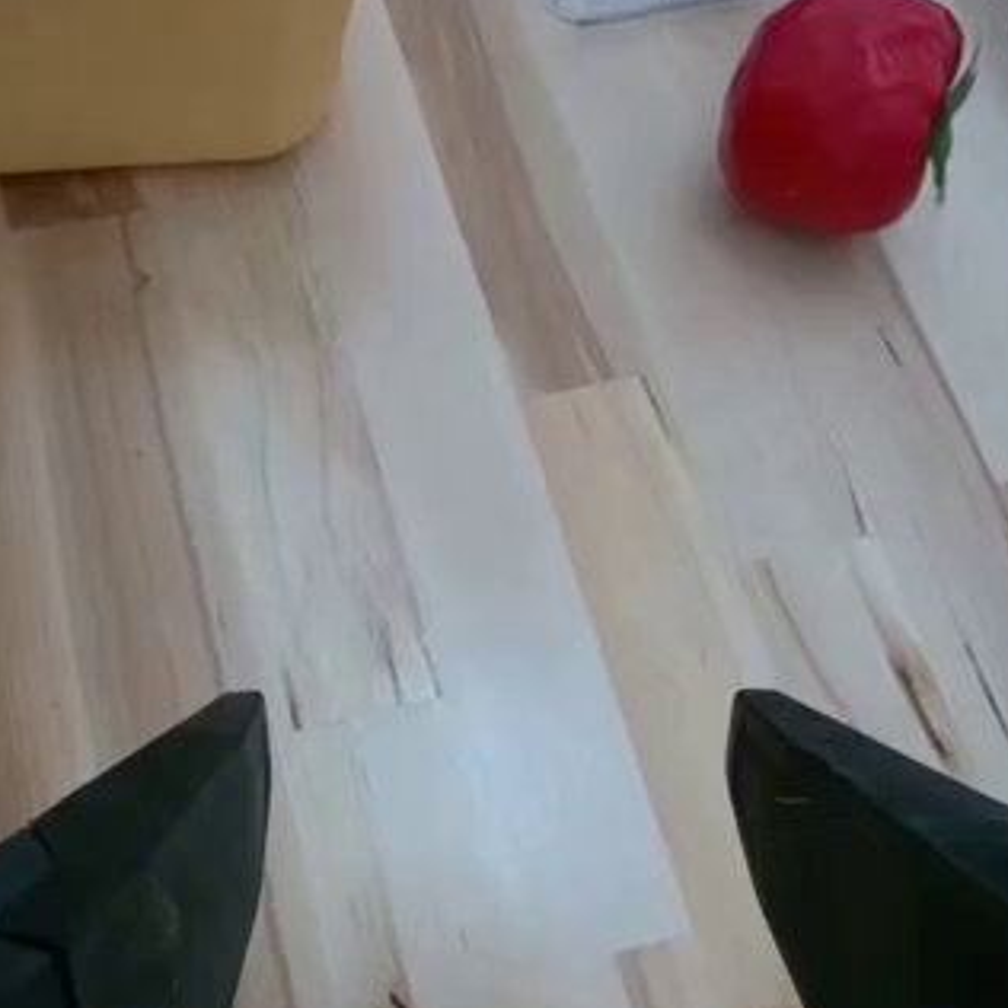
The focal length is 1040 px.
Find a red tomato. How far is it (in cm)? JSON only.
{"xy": [843, 94], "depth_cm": 27.6}
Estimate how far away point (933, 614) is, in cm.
28.6
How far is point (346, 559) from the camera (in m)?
0.276
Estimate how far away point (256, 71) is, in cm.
27.3
